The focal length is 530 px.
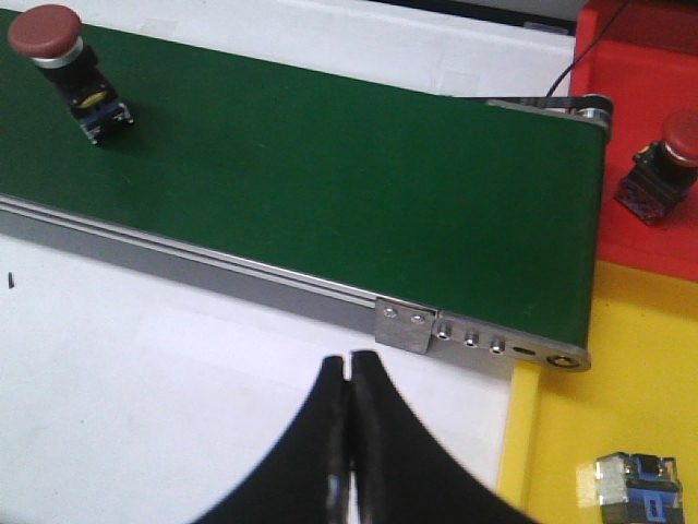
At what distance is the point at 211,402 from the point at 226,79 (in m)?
0.213

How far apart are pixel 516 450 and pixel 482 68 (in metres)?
0.306

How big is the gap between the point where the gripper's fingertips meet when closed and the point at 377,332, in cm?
21.4

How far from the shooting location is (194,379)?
0.345m

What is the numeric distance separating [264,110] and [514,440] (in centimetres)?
25.1

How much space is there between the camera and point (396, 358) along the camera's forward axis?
0.344m

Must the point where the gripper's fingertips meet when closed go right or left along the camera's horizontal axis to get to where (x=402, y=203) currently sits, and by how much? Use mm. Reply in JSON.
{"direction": "right", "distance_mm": 29}

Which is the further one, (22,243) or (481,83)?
(481,83)

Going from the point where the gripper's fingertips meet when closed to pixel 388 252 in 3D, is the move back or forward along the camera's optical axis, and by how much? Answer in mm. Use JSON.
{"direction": "forward", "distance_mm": 183}

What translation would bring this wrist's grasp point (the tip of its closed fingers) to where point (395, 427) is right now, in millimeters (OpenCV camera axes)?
(6, -4, -34)

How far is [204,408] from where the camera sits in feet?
1.104

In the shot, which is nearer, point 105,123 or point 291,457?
point 291,457

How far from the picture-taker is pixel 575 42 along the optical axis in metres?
0.428

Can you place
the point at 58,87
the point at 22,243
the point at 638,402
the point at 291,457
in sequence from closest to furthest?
the point at 291,457 → the point at 58,87 → the point at 638,402 → the point at 22,243

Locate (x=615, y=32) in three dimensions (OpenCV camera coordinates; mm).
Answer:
(219, -182, 449)

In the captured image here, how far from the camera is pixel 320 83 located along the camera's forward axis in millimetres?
358

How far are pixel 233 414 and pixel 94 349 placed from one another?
0.106 meters

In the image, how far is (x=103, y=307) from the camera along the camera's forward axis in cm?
37.1

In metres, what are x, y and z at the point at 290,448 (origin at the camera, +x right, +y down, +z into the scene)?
(-0.009, 0.029, 0.078)

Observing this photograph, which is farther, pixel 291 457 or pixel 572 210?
pixel 572 210

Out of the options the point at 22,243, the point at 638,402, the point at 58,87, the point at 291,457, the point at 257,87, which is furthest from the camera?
the point at 22,243

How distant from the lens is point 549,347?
0.896 ft

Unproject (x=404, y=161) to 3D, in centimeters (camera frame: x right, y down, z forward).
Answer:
(3.1, -5.5, 32.7)

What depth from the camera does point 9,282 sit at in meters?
0.382

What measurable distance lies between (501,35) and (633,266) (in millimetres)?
243

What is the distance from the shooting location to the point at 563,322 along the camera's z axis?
27.6 centimetres

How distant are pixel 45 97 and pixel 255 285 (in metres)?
0.191
